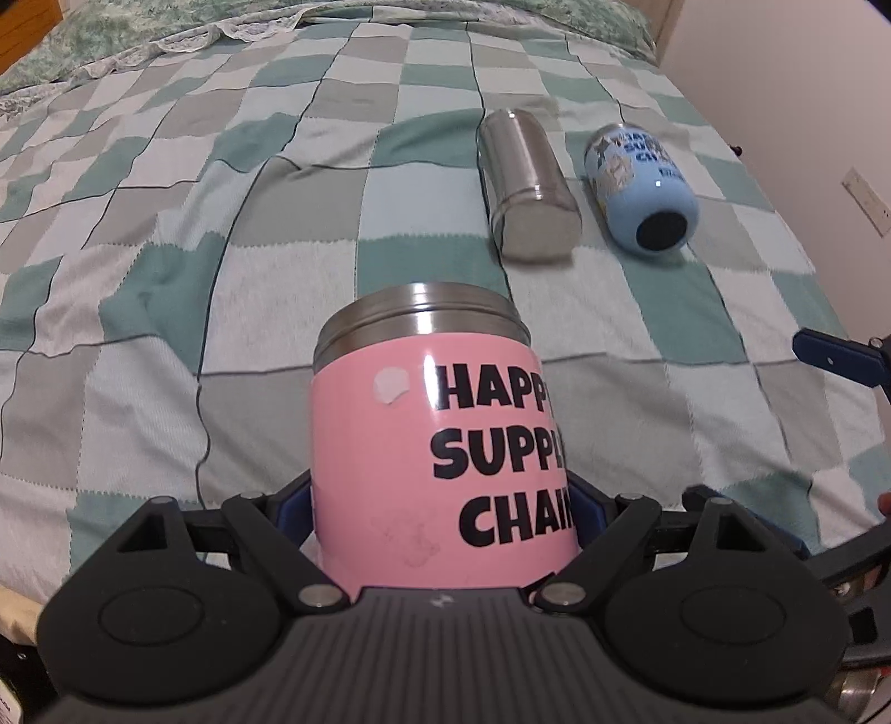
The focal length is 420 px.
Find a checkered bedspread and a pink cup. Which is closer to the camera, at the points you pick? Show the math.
Checkered bedspread: at (223, 223), depth ≈ 26.5 cm
Pink cup: at (440, 440), depth ≈ 10.2 cm
Compare the depths: 10.2 < 26.5
Closer: pink cup
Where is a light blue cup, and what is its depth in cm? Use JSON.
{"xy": [641, 187], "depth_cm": 27.0}
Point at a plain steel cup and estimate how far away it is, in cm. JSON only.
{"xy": [527, 192], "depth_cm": 25.8}
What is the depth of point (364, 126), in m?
0.368
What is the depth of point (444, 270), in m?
0.275
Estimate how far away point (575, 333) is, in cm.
26.2
